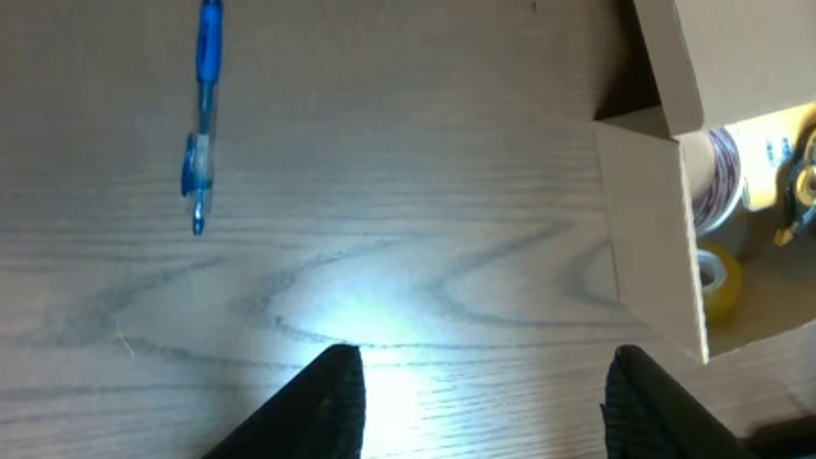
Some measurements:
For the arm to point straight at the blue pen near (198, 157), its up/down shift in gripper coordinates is 7.7 centimetres down.
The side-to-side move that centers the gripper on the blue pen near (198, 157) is 15.8 centimetres to the left.
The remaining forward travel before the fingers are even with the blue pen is 23.8 centimetres.
